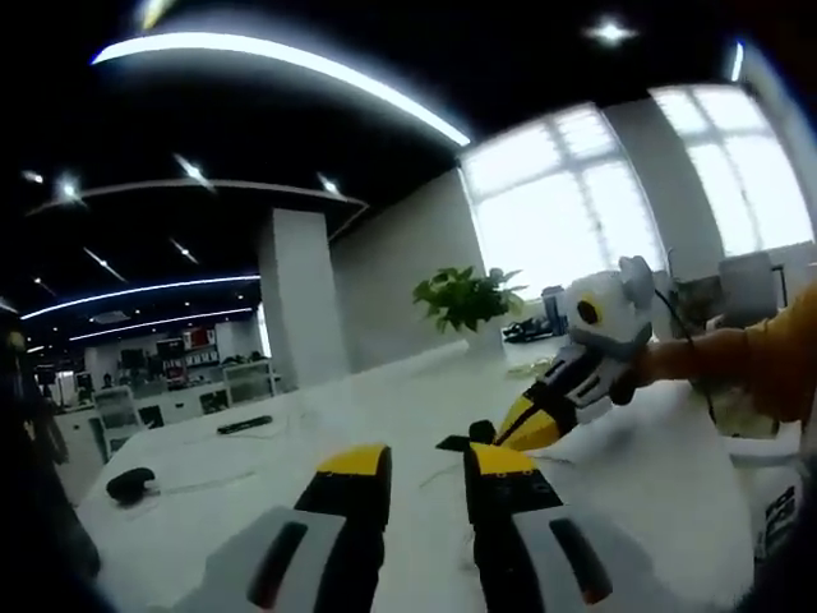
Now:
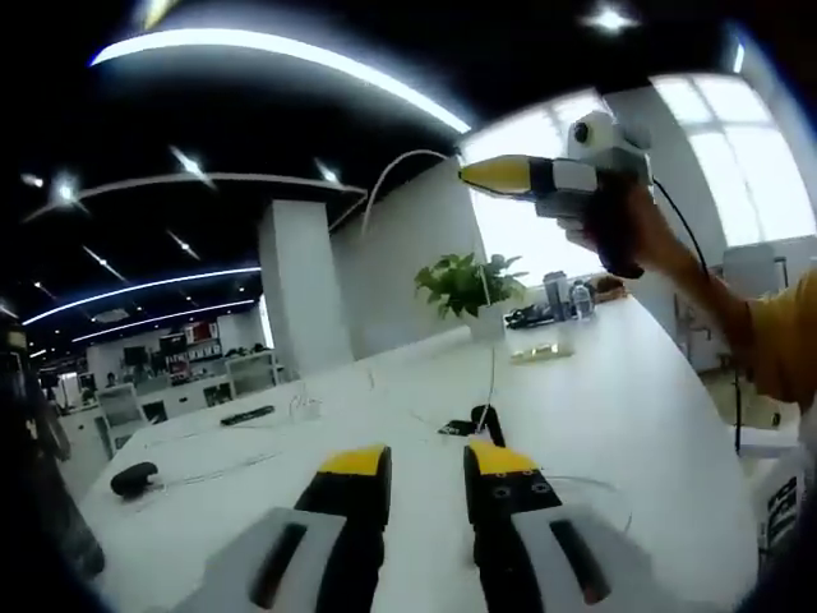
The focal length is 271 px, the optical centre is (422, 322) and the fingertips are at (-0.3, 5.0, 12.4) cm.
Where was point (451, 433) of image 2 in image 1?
[449, 448]
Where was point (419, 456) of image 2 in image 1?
[418, 465]
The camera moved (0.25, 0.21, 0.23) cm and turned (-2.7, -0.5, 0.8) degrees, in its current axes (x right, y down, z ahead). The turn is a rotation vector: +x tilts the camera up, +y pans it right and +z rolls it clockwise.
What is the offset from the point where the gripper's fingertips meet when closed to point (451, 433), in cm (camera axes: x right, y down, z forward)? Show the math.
In image 1: (449, 448)
Lens distortion: small
Without the rotation = (449, 448) rotated by (2.7, 0.5, -0.8) degrees = (452, 433)
Disparity in x = 452 - 451 = 1 px, too small to triangulate
Estimated depth ≈ 29.8 cm
Right of the camera ≈ 3.4 cm
Down from the camera ≈ 13.0 cm
Offset = (right, down, depth) - fingertips = (3.4, 13.0, 29.8) - (-0.3, 5.0, 12.4) = (3.7, 8.0, 17.4) cm
Between the fingers? no
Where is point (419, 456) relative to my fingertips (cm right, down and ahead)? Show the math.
In image 1: (418, 465)
Lens distortion: small
Without the rotation = (418, 465) rotated by (2.7, 0.5, -0.8) degrees = (422, 449)
Disparity in y = 449 - 456 = -7 px, too small to triangulate
Estimated depth ≈ 25.7 cm
Right of the camera ≈ -0.3 cm
Down from the camera ≈ 13.9 cm
Offset = (right, down, depth) - fingertips = (-0.3, 13.9, 25.7) - (-0.3, 5.0, 12.4) = (0.0, 8.9, 13.3) cm
Between the fingers? no
